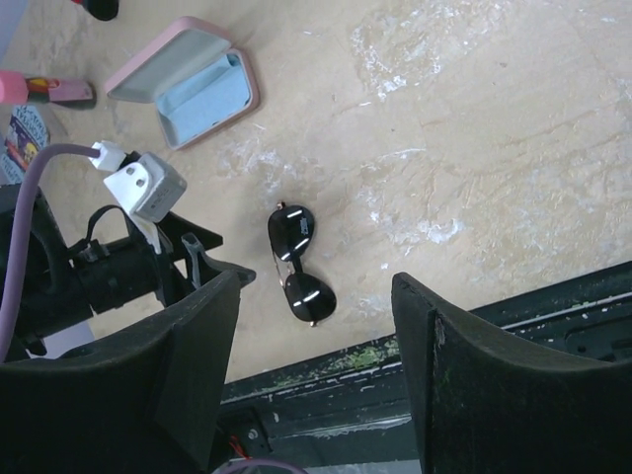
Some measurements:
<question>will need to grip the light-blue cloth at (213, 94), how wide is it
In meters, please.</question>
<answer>Close to 0.059 m.</answer>
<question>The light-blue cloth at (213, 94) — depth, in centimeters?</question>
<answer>Estimated at 47.0 cm.</answer>
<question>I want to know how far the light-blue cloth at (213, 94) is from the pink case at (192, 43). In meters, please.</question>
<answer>Looks like 0.070 m.</answer>
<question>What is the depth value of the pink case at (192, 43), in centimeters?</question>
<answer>Depth: 40.6 cm.</answer>
